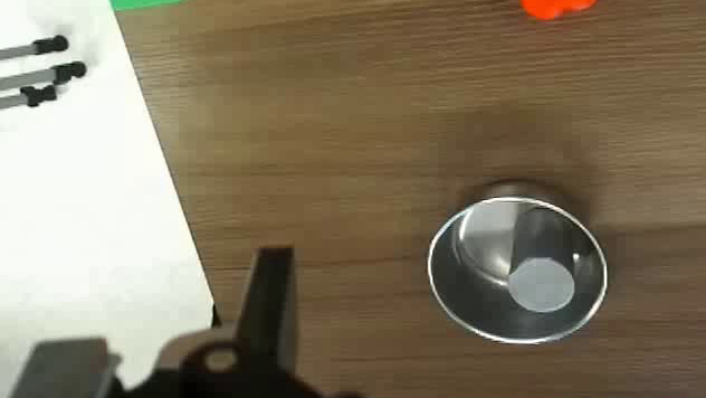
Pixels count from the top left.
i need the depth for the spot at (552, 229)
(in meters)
around 0.55 meters

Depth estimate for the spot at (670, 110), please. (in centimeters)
around 52 centimeters

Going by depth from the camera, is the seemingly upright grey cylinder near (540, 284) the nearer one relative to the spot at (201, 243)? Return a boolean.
true

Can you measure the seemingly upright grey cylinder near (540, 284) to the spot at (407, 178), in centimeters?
around 13 centimeters

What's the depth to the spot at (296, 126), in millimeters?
around 596 millimeters

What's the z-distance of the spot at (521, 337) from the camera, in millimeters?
around 586 millimeters

